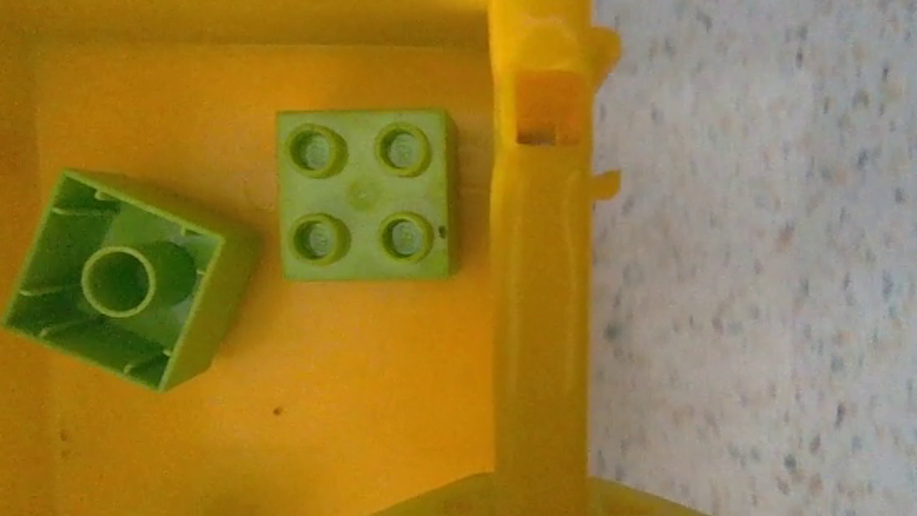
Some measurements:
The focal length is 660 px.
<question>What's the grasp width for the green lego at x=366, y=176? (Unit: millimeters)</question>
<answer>32 millimeters</answer>
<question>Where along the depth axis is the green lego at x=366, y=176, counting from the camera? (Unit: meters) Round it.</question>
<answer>0.12 meters</answer>
